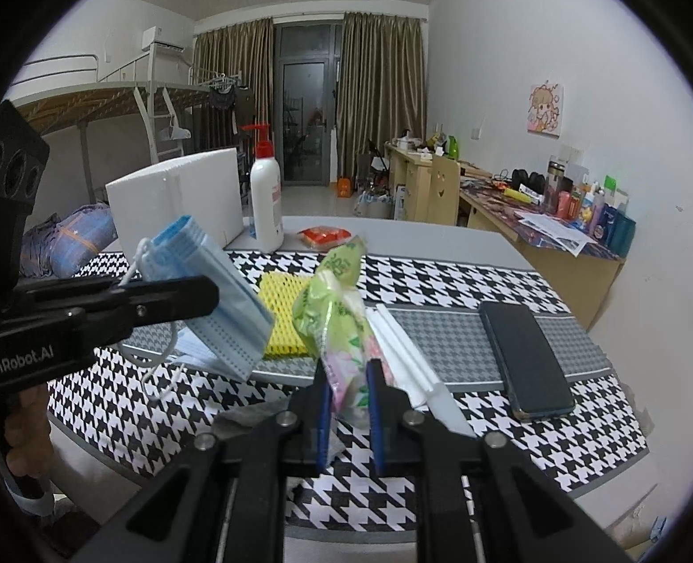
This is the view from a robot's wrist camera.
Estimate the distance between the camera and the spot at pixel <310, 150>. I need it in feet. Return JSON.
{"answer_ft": 11.9}

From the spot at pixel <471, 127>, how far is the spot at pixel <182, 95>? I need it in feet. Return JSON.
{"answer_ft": 9.2}

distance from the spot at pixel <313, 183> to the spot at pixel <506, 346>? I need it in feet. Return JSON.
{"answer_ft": 13.2}

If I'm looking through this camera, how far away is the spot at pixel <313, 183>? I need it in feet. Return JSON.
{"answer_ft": 12.7}

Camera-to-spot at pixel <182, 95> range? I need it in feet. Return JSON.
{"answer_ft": 6.3}

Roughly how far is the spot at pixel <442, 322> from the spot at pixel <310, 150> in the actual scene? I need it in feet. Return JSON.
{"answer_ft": 12.9}

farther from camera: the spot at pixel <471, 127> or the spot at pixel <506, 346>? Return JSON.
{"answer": "spot at pixel <471, 127>"}

